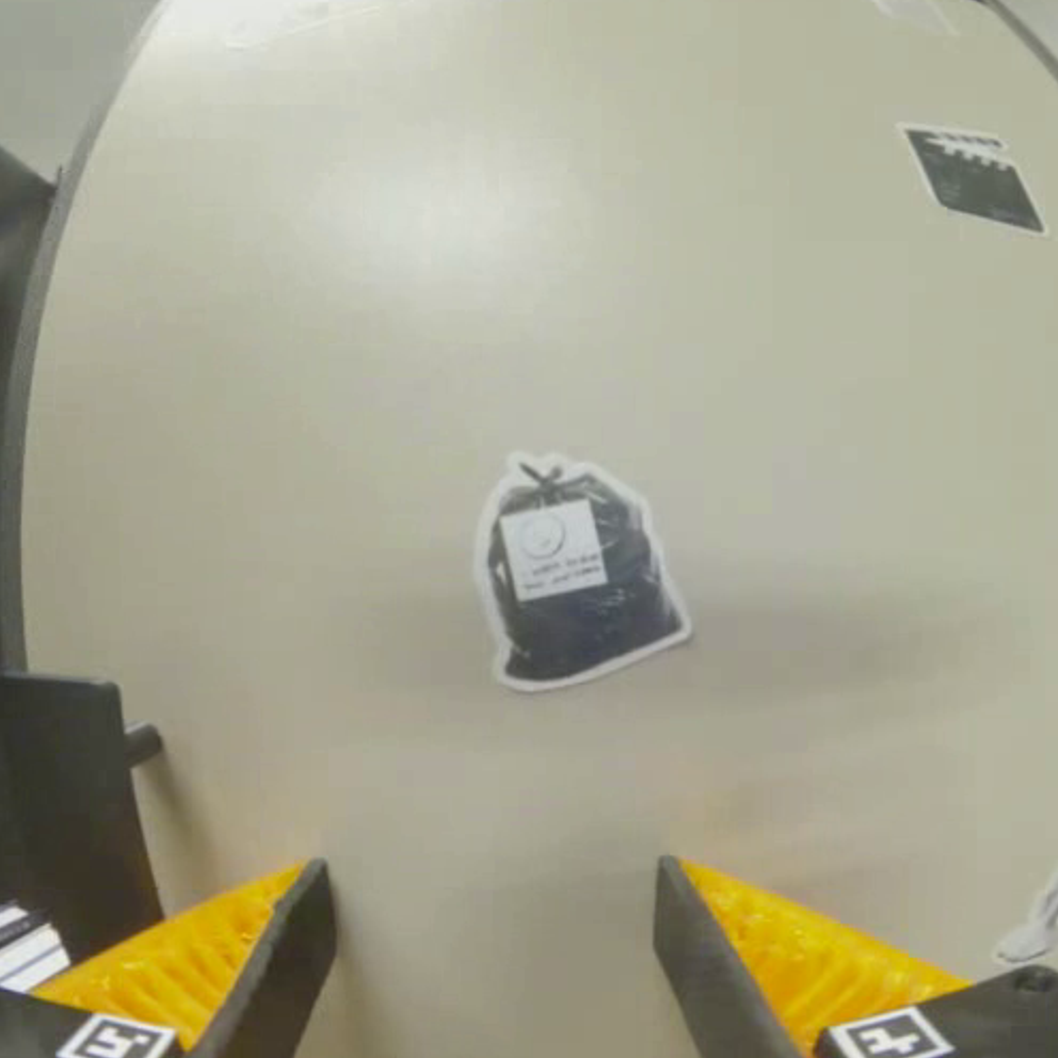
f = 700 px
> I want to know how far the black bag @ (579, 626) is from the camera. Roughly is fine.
Somewhere near 13 cm.
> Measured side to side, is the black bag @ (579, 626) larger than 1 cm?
yes
